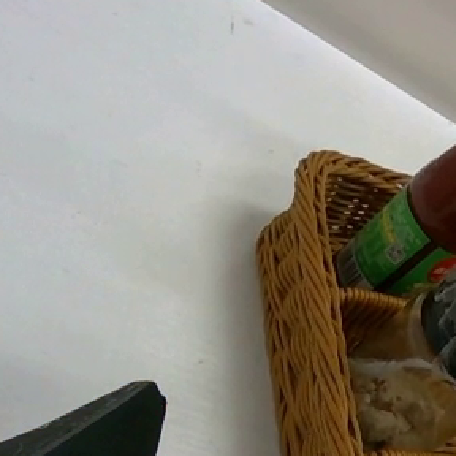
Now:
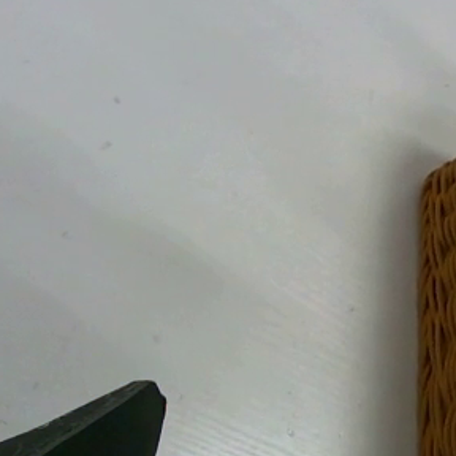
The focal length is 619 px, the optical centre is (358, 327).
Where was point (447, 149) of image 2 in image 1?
[276, 205]
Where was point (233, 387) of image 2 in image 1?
hidden
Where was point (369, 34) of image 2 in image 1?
[189, 113]
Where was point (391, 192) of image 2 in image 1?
[228, 250]
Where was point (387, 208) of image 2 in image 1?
[225, 265]
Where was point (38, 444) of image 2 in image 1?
on the gripper
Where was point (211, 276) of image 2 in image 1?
[49, 349]
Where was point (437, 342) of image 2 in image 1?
[287, 378]
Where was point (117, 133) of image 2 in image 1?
out of view
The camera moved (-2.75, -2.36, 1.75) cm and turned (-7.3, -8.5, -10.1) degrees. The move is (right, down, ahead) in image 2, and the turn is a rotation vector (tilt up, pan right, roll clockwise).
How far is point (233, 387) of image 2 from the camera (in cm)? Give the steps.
Same point in image 1: hidden, so can't triangulate
Depth ≈ 25.4 cm
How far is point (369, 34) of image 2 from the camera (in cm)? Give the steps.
Same point in image 1: (189, 113)
Lens distortion: small
Corrected for the turn = (189, 113) rotated by (7.3, 8.5, 10.1) degrees = (325, 7)
Shift in x = 325 - 369 = -44 px
Pixels from centre = 325 - 358 = -33 px
Depth = (focal length · move right - pixels from centre · move ahead) / shift = (619 · (-2.75) - (-33) · 1.75) / (-44) = (-1702.25 - (-57.75)) / (-44) = -1644.5 / (-44) = 37.4 cm
